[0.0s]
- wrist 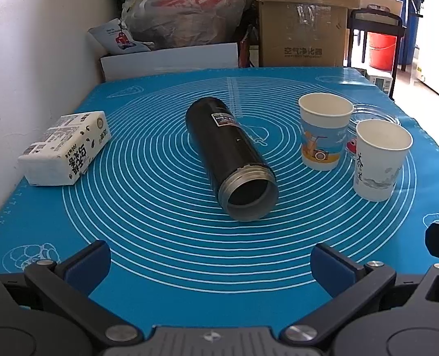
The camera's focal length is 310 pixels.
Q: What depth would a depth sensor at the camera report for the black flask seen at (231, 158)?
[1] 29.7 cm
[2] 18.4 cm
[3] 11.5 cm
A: [1] 29.7 cm
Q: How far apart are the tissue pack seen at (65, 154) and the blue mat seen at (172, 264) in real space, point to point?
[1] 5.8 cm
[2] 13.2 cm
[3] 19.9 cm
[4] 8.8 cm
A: [3] 19.9 cm
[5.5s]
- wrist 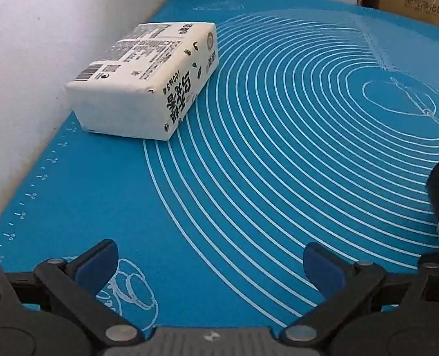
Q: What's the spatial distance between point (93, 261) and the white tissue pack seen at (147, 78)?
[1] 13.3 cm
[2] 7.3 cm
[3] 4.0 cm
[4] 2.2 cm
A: [1] 13.3 cm
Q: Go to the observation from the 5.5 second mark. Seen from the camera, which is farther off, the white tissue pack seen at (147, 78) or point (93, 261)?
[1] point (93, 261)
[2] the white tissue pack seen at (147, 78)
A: [2] the white tissue pack seen at (147, 78)
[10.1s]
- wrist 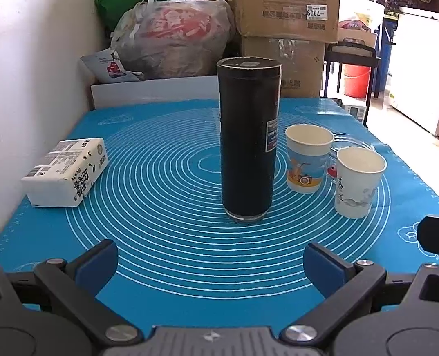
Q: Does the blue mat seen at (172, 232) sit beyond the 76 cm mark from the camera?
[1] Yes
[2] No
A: [2] No
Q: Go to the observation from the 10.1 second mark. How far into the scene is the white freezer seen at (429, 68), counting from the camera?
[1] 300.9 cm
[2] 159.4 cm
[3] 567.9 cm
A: [2] 159.4 cm
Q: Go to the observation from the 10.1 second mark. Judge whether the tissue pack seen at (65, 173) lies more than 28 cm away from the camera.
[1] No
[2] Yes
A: [2] Yes
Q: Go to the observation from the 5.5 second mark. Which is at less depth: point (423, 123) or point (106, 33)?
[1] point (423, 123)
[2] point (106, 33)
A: [1] point (423, 123)
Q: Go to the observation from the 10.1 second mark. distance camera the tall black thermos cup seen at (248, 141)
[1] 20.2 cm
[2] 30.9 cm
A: [2] 30.9 cm
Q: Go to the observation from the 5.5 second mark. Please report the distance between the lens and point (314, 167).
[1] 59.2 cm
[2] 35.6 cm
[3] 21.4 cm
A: [3] 21.4 cm
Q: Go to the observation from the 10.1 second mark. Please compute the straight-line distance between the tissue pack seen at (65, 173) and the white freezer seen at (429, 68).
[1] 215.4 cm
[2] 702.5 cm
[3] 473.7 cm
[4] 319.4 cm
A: [1] 215.4 cm
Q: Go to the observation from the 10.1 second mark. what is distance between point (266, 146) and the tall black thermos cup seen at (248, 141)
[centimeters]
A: 2.1 cm
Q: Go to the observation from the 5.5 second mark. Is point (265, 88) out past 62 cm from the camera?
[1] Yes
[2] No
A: [2] No
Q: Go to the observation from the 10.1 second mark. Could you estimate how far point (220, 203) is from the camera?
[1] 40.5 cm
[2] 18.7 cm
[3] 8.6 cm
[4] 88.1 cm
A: [1] 40.5 cm
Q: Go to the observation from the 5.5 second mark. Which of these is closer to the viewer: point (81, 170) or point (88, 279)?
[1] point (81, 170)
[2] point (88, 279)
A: [2] point (88, 279)
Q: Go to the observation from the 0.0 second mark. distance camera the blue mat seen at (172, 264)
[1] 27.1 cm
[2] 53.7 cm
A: [1] 27.1 cm
